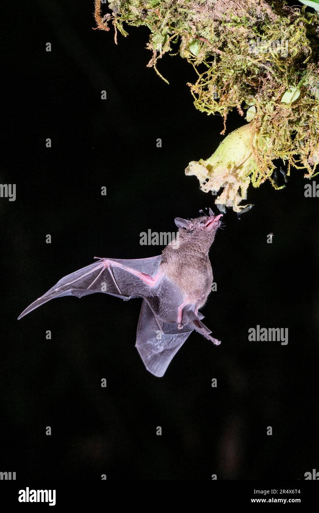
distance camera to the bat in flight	0.336 meters
